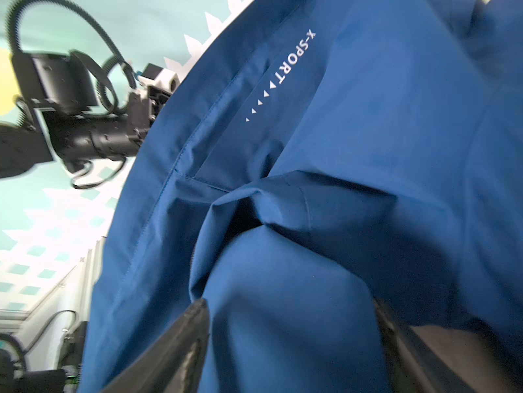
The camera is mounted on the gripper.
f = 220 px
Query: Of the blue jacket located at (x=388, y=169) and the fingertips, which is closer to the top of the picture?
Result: The blue jacket located at (x=388, y=169)
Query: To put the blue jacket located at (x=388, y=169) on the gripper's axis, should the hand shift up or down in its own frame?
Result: up
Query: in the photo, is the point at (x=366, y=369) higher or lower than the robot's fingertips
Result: Lower
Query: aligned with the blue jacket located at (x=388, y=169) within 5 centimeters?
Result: Nope
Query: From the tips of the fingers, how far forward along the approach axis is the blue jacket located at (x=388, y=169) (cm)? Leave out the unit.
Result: 4.2
